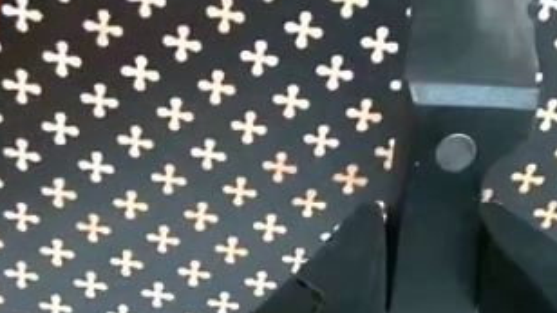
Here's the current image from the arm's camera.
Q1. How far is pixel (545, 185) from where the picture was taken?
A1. About 123 mm

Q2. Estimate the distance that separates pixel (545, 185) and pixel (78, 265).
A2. About 107 mm

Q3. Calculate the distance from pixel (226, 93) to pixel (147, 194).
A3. About 30 mm

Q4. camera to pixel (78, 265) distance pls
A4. About 145 mm

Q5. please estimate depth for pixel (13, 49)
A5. About 122 mm

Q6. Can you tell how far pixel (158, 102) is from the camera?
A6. About 124 mm

